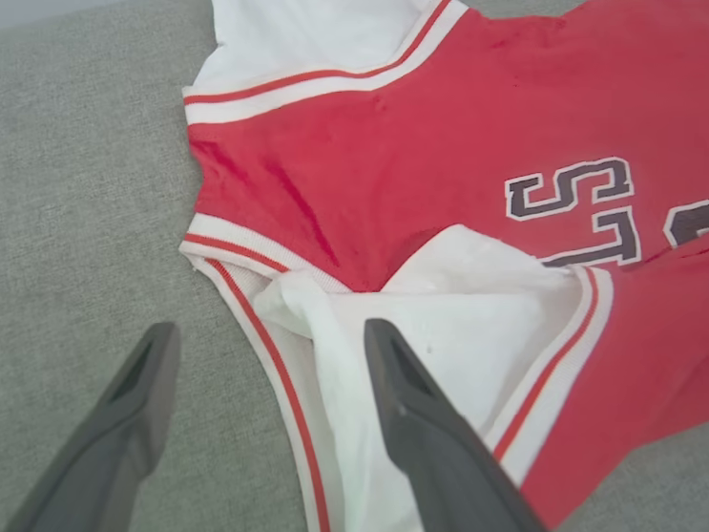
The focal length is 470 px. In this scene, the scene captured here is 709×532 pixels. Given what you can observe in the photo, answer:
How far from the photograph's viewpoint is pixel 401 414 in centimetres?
8.2

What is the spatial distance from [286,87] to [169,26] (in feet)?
0.346

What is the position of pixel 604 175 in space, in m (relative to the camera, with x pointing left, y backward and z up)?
(-0.124, -0.256, 0.045)

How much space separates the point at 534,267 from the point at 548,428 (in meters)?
0.064

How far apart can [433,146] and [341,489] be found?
0.542ft

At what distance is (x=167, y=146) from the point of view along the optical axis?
0.742 ft

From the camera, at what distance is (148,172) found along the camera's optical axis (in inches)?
8.56

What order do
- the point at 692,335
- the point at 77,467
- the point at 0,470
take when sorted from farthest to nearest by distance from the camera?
the point at 692,335, the point at 0,470, the point at 77,467

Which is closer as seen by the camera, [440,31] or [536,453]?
[536,453]

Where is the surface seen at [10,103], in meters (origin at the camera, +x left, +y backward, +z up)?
(0.186, -0.229, 0.089)

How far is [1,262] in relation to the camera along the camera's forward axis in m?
0.186

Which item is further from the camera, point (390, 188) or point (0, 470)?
point (390, 188)

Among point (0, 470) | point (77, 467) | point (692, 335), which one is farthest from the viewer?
point (692, 335)

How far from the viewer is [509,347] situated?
0.191m

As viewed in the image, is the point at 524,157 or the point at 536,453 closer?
the point at 536,453

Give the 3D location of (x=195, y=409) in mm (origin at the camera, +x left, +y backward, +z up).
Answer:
(62, -174, -57)

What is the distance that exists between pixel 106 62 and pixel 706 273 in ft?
1.052

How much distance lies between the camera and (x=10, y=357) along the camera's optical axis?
0.170 meters

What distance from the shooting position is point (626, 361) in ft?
0.646

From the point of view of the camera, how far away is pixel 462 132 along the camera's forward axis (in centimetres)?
25.0

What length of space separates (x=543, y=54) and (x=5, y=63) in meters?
0.304

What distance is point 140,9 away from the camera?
282 mm
